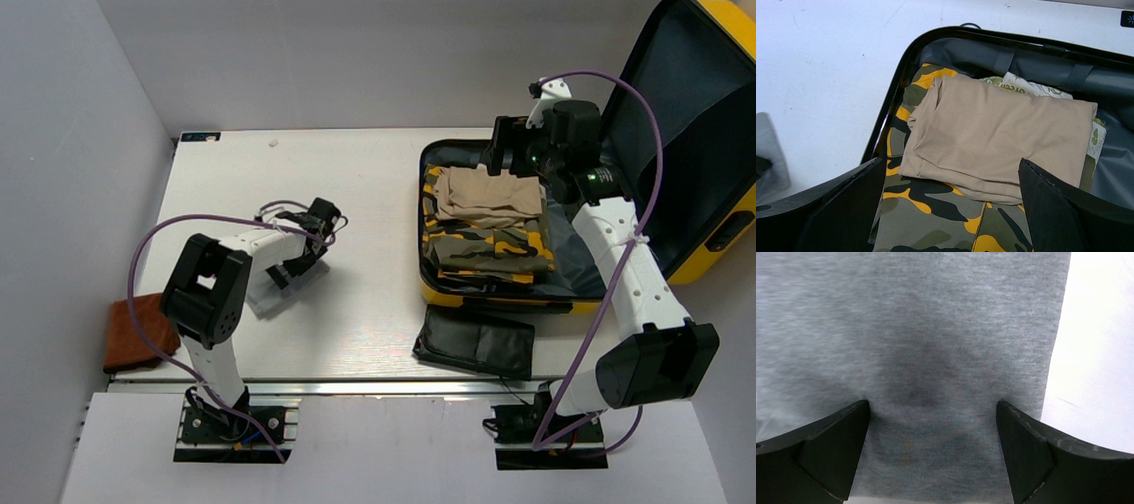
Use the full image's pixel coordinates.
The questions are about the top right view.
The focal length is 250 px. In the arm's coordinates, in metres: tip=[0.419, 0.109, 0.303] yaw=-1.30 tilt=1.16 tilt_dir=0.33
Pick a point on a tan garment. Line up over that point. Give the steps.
Tan garment: at (1000, 134)
Spot straight below the gripper: (975, 185)
Offset right in the picture ≈ 0.032 m
Offset up in the picture ≈ 0.065 m
Picture right, in the arm's axes = (cos(yaw), sin(yaw)) = (cos(-1.30), sin(-1.30)) = (0.267, -0.964)
Picture up, in the arm's axes = (-sin(yaw), cos(yaw)) = (0.964, 0.267)
Move = offset right · picture right + offset up · picture up = 0.032 · (0.267, -0.964) + 0.065 · (0.964, 0.267) = (0.071, -0.013) m
Goal = tip + move = (0.419, 0.109) + (0.071, -0.013) = (0.490, 0.096) m
Distance to move = √(0.071² + (-0.013)²) = 0.072 m
Lined up to begin with (within 0.02 m)? 0.072 ≥ 0.02, so no
